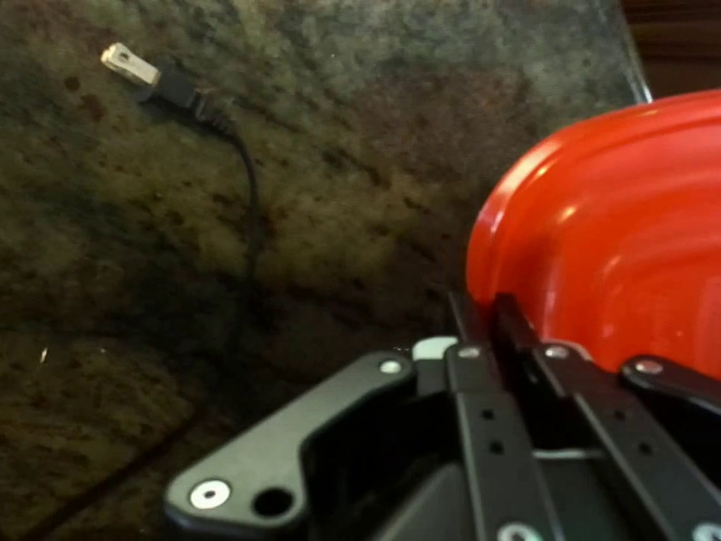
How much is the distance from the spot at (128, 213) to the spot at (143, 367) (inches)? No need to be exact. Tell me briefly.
roughly 3 inches

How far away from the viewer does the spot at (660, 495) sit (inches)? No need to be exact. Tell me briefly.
The spot at (660, 495) sits about 3 inches away.

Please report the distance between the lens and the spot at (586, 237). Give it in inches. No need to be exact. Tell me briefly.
Its depth is about 6 inches.

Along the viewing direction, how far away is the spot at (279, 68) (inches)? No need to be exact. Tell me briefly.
About 9 inches.

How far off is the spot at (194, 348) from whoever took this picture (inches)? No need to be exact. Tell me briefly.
11 inches or so.

